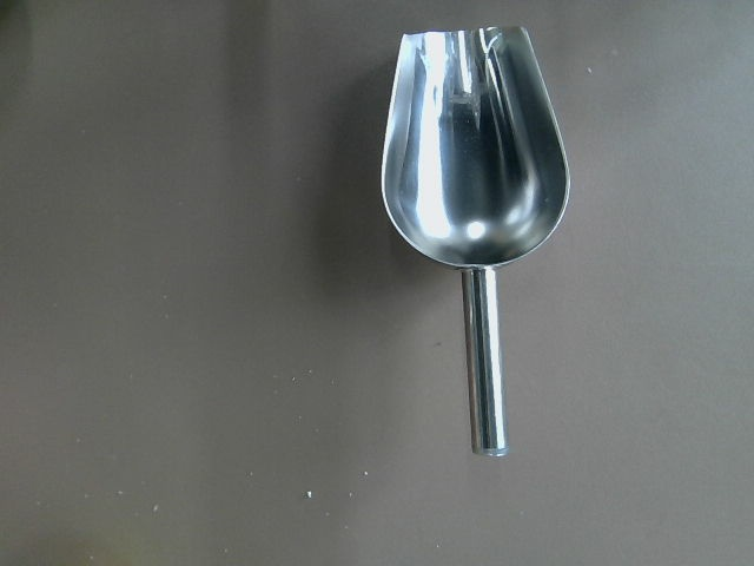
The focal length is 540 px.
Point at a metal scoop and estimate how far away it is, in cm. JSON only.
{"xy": [476, 153], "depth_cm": 30.1}
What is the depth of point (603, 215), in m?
0.318
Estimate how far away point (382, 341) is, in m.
0.329
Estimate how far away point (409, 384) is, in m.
0.328
